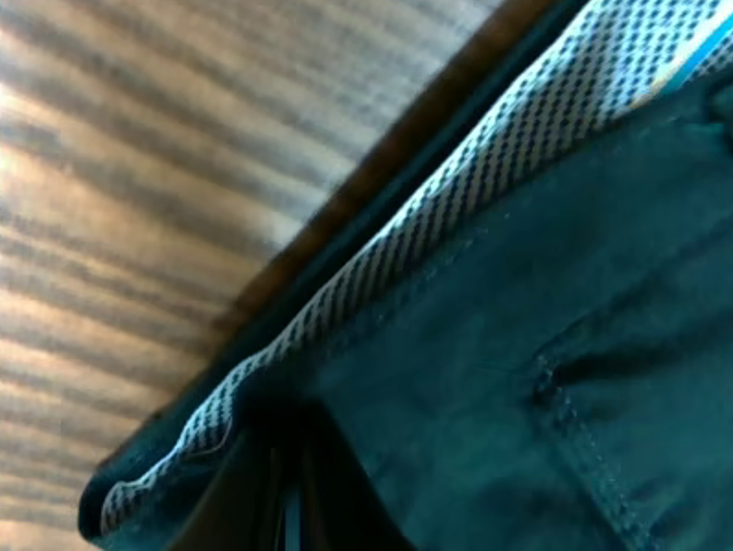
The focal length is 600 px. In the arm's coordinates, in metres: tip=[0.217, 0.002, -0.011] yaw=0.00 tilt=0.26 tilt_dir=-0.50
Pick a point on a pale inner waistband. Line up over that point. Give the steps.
Pale inner waistband: pixel (481, 181)
Going straight down, the gripper lands at: (287, 414)
Gap right in the picture ≈ 0.027 m
Gap up in the picture ≈ 0.041 m
Picture right, in the arm's axes = (cos(yaw), sin(yaw)) = (cos(0.00), sin(0.00)) = (1.000, 0.000)
Picture up, in the arm's axes = (-sin(yaw), cos(yaw)) = (0.000, 1.000)
Move = gap right × picture right + gap up × picture up = 0.027 × (1.000, 0.000) + 0.041 × (0.000, 1.000) = (0.027, 0.041) m
Target = tip + move = (0.217, 0.002) + (0.027, 0.041) = (0.244, 0.043) m
Distance to move = √(0.027² + 0.041²) = 0.049 m
Lined up already (within 0.02 m)? 0.049 ≥ 0.02, so no
